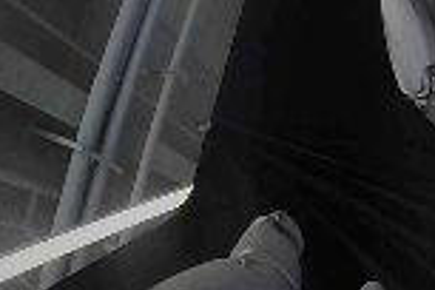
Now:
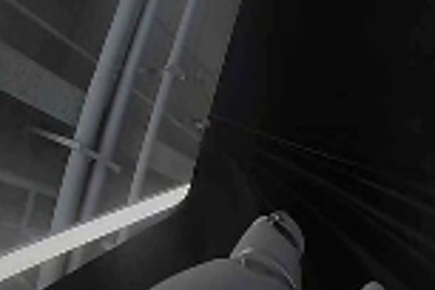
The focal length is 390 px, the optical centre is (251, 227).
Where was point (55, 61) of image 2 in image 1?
[57, 62]
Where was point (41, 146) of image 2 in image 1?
[42, 147]
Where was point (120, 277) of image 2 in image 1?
[121, 277]
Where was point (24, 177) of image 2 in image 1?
[26, 178]
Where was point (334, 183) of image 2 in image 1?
[336, 186]
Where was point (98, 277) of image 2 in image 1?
[99, 278]
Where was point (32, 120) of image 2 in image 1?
[34, 121]
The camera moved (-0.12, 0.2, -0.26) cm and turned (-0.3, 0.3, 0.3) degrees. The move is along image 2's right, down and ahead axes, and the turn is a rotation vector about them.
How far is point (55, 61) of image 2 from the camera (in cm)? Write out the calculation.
In image 1: (57, 62)
Lens distortion: too large to triangulate
Depth by eye ≈ 223.3 cm
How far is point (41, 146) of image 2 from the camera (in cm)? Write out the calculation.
In image 1: (42, 147)
Lens distortion: too large to triangulate
Depth by eye ≈ 218.9 cm
